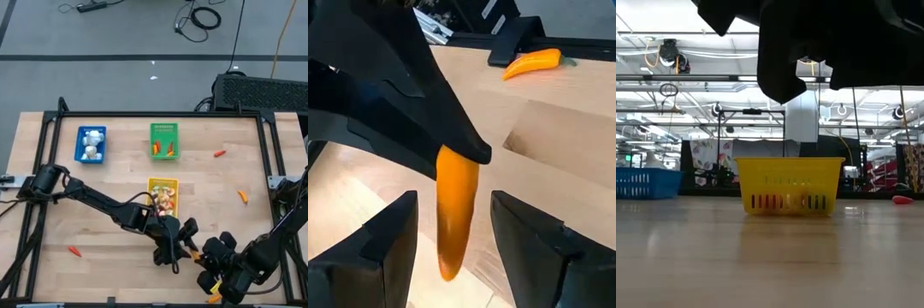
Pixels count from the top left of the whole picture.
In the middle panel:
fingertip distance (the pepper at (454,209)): 1.0 cm.
